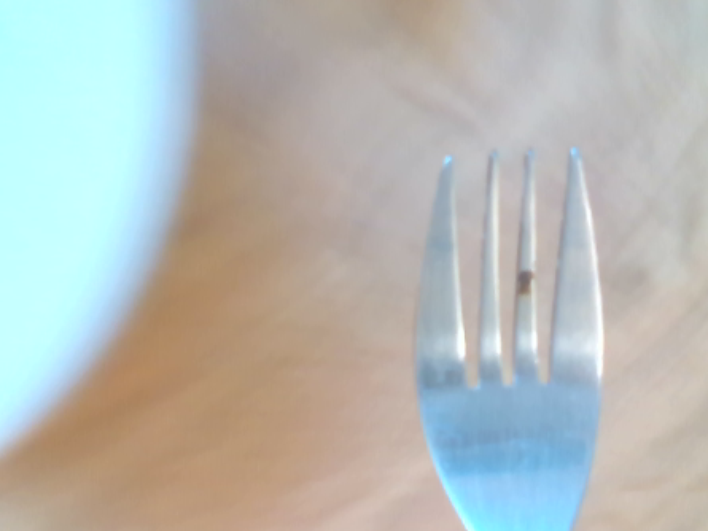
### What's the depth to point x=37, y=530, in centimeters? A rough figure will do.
24 centimeters.

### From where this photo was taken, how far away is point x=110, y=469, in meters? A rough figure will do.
0.24 meters.

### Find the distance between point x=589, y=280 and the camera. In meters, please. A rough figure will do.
0.24 meters.

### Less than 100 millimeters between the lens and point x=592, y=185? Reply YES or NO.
NO.

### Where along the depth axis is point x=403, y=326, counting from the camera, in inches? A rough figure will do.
10 inches.

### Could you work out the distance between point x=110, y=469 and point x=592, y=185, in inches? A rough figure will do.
5 inches.

